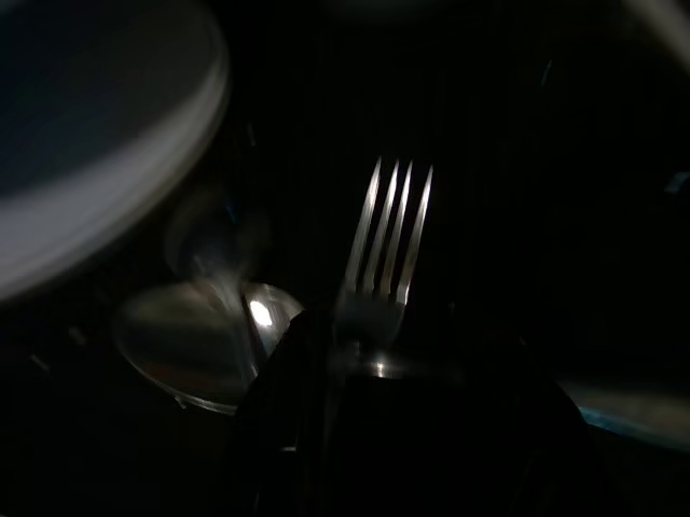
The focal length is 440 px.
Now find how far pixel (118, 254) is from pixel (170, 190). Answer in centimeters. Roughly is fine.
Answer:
It's about 4cm.
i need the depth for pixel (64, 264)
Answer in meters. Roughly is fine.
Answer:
About 0.18m.
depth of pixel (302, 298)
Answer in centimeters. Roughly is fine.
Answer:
14cm from the camera.
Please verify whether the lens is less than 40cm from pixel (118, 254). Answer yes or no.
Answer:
Yes.
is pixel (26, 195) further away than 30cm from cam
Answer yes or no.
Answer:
No.
